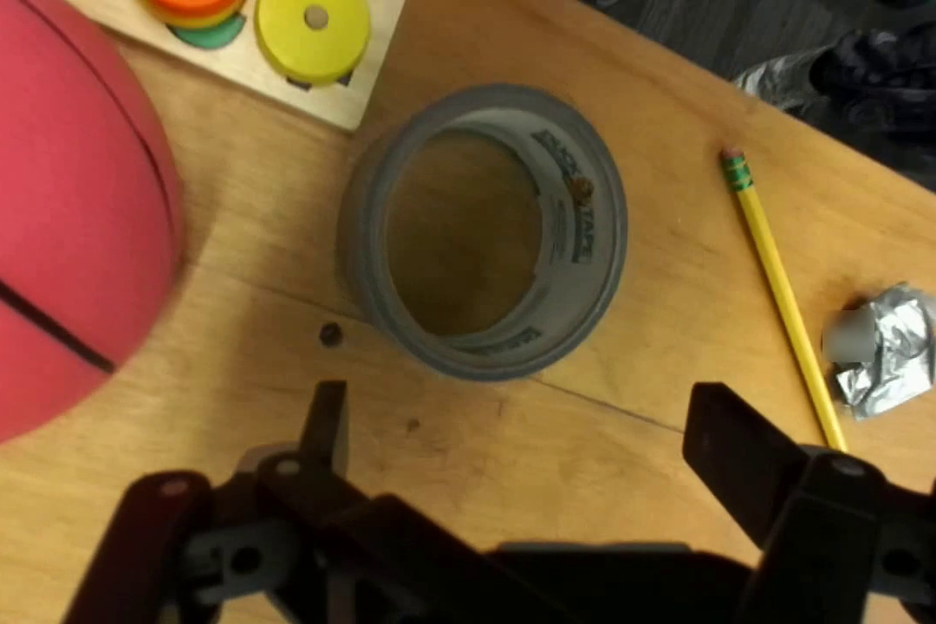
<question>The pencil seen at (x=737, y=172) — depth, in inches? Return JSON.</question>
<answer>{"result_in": 10.4}</answer>
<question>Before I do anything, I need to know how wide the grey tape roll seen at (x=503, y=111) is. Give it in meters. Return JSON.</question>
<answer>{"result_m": 0.093}</answer>
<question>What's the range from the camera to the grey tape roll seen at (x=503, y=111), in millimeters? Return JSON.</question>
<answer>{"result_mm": 199}</answer>
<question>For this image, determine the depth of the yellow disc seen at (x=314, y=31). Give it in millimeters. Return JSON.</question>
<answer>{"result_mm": 201}</answer>
